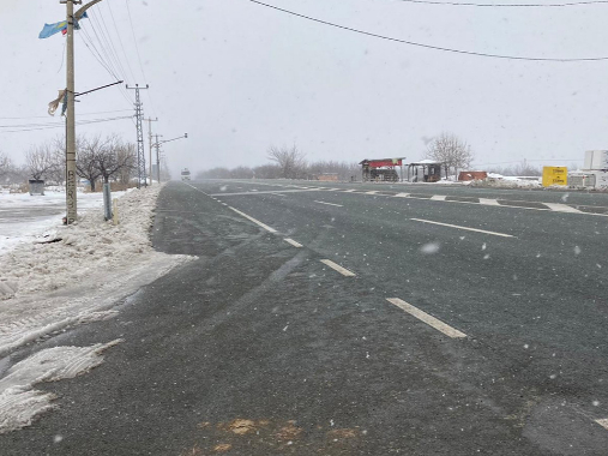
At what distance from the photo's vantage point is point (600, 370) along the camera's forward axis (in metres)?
3.02

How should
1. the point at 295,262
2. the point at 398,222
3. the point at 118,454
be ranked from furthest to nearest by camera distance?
the point at 398,222 > the point at 295,262 > the point at 118,454

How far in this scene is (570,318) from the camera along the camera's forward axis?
4060mm

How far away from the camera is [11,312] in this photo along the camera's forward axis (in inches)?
201

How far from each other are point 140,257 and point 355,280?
14.2 ft

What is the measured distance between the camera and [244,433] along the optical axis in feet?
8.12

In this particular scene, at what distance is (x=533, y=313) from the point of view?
166 inches

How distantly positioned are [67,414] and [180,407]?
63 centimetres

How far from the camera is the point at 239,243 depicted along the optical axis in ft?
32.1

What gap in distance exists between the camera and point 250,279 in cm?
628

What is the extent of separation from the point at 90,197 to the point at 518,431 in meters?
35.3

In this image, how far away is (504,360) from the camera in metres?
3.23

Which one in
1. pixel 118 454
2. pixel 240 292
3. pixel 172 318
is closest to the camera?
pixel 118 454

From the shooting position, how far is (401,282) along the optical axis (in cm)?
560

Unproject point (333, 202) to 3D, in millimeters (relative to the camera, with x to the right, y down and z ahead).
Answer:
(1189, -1020, 19255)

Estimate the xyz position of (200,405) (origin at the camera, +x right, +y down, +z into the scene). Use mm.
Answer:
(-594, 1019, 2803)

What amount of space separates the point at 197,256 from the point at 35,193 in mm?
36125

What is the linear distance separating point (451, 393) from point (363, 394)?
19.8 inches

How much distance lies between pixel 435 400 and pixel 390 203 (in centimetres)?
1511

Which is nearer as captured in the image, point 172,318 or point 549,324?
point 549,324

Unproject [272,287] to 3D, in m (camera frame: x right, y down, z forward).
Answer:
(-0.37, 0.70, 5.73)

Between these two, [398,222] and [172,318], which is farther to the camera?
[398,222]

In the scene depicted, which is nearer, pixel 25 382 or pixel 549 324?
pixel 25 382
